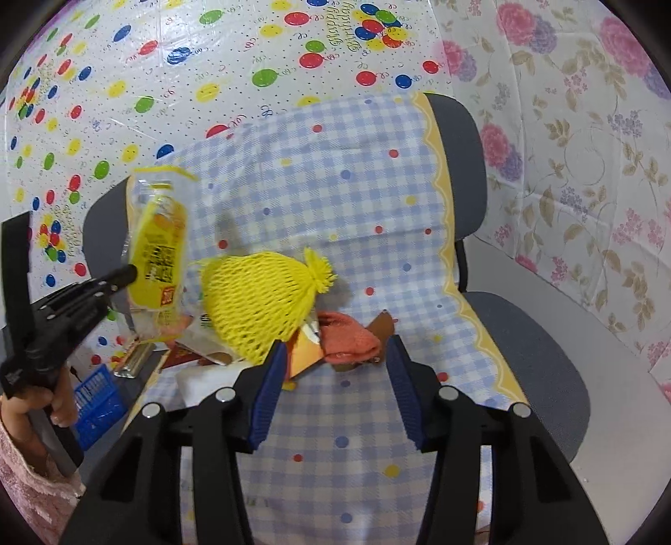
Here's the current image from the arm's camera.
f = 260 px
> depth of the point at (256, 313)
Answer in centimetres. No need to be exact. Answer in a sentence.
The distance between the lens and the point at (256, 313) is 28 cm.
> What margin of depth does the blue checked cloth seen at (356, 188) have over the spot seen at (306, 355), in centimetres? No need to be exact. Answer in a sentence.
The depth of the blue checked cloth seen at (356, 188) exceeds that of the spot seen at (306, 355) by 9 cm.
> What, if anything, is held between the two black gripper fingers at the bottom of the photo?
Nothing
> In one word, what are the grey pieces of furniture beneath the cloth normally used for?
Sitting
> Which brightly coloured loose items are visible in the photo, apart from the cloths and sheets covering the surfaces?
Yellow mesh item, yellow package, orange fabric, blue basket
